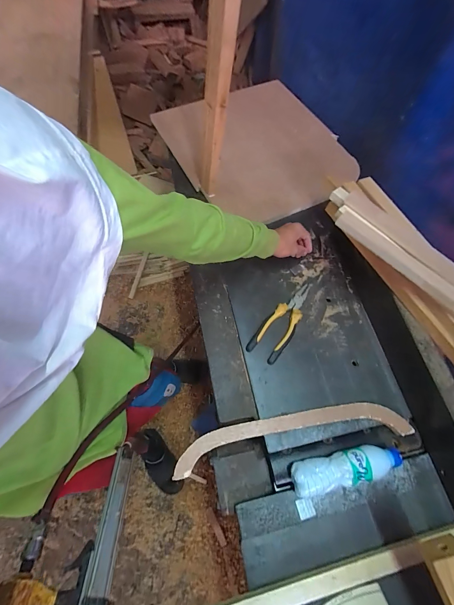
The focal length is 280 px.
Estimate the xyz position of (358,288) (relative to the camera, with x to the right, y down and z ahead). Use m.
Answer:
(0.311, -0.033, 0.659)

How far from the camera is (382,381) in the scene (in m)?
0.568

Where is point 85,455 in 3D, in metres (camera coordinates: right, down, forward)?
(-0.247, 0.266, 0.483)

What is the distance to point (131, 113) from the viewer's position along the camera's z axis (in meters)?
1.832

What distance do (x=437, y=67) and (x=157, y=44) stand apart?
86.36 inches

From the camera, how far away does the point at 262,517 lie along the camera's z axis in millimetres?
474

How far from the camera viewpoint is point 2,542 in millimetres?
1071

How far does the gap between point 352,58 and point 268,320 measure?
1249mm

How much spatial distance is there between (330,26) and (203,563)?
2.246 m

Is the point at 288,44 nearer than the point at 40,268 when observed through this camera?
No

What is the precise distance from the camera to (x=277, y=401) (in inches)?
21.59

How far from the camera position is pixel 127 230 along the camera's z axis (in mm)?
292

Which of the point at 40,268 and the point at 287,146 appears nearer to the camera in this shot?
the point at 40,268

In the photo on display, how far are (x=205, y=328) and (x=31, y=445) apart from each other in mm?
361

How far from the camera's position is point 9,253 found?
0.187 metres

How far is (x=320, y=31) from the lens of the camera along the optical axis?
1.223m

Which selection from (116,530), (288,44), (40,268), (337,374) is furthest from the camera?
(288,44)

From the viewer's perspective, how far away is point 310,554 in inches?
17.73

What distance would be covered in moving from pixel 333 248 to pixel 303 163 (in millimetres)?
256

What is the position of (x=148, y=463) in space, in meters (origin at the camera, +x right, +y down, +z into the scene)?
(-0.337, 0.690, 1.194)

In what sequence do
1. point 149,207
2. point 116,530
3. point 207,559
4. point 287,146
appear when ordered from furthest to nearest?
1. point 207,559
2. point 287,146
3. point 116,530
4. point 149,207

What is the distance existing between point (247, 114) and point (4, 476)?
1.022 meters

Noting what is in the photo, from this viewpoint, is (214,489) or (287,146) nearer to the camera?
(287,146)
